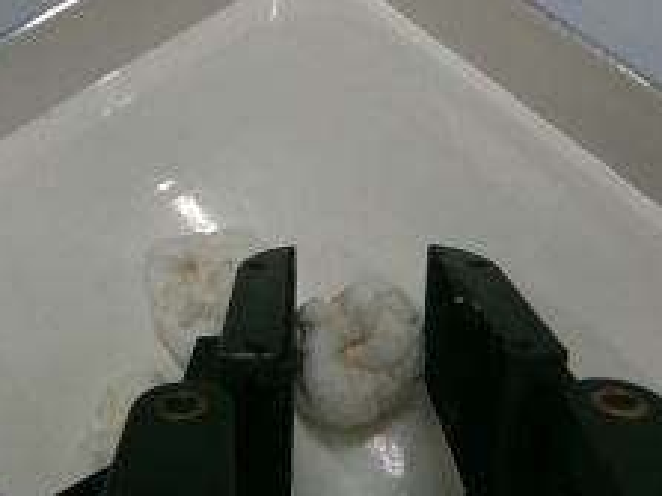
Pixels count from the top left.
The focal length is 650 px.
### nearer the camera? the surface at (449, 470) or the surface at (544, 147)
Answer in a sentence.
That would be the surface at (449, 470).

### Can you tell how much farther the camera is from the surface at (170, 135) than from the surface at (63, 307)? Answer in a sentence.
The surface at (170, 135) is 2.1 centimetres farther back.

### I want to know how far the surface at (473, 149) is from the camera. Tell me briefly.
13.8 centimetres.

### Straight-line distance, the surface at (170, 135) to the surface at (544, 147)? Answer in a sentence.
I get 8.1 centimetres.

### Is the separation between the surface at (357, 31) and the camera under 9 centimetres? Return a boolean.
False

### Guess how far the surface at (402, 78) is from the lens. Answer in a sentence.
The camera is 14.9 centimetres from the surface at (402, 78).

### Could you tell me how far apart the surface at (449, 470) and the surface at (402, 78) really are? Answer in a sentence.
It's about 8.7 centimetres.

